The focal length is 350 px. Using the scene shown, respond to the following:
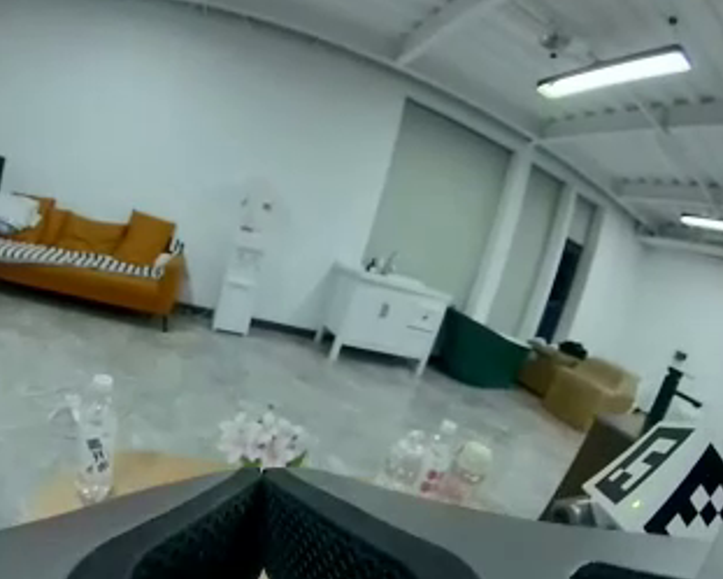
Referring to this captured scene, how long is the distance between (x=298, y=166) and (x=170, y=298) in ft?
5.305

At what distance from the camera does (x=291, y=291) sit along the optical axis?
323.4 centimetres

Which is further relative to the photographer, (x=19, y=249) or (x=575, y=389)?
(x=575, y=389)

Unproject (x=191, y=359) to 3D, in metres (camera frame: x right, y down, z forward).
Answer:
(-1.056, 0.452, 2.017)

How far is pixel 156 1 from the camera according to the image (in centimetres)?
219.1

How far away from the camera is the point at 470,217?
3.988 meters

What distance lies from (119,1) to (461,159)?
3.638m

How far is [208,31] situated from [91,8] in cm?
108.4

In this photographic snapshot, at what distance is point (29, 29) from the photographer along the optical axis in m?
1.736

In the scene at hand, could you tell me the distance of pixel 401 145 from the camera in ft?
11.295

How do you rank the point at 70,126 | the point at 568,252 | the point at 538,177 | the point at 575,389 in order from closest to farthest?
1. the point at 70,126
2. the point at 575,389
3. the point at 538,177
4. the point at 568,252

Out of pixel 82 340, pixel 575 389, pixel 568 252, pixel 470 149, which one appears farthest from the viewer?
pixel 568 252

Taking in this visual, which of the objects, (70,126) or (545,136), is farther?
(545,136)

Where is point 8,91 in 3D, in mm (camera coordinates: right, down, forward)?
(-2850, -1808, 1782)

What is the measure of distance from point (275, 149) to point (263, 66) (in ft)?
2.493

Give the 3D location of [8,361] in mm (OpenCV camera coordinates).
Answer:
(-1691, 361, 1131)

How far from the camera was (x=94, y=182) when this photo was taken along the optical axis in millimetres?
2308

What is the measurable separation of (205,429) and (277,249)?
1955 millimetres

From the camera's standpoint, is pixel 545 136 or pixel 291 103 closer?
pixel 291 103

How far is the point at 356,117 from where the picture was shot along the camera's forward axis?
10.303 feet

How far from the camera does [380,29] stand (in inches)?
108.96

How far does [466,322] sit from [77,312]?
334.6cm

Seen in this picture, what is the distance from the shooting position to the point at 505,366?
3635 mm
